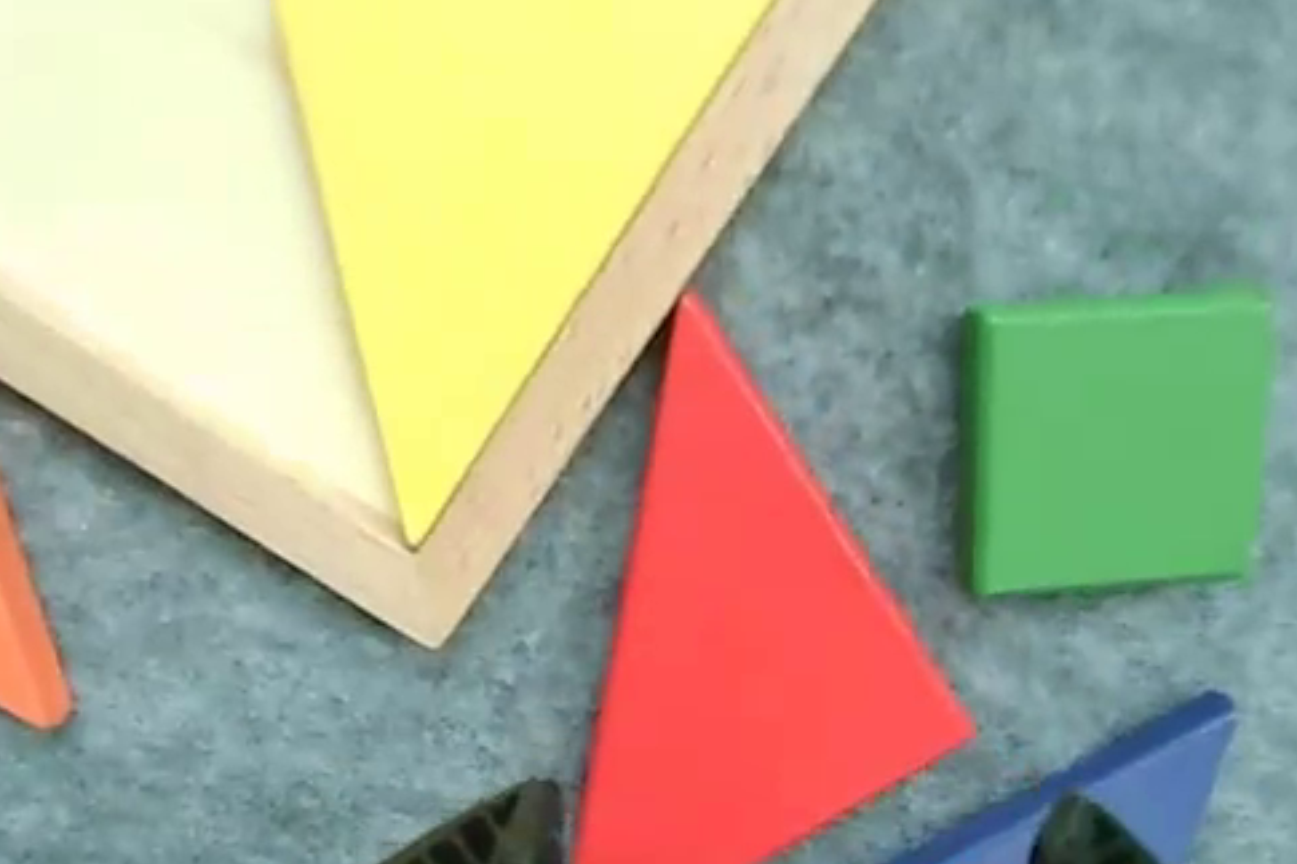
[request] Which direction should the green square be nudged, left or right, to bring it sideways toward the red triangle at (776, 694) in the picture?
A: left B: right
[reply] A
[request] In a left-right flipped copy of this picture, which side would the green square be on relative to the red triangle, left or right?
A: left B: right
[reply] A
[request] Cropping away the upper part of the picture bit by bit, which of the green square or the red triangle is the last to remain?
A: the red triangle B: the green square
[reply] A
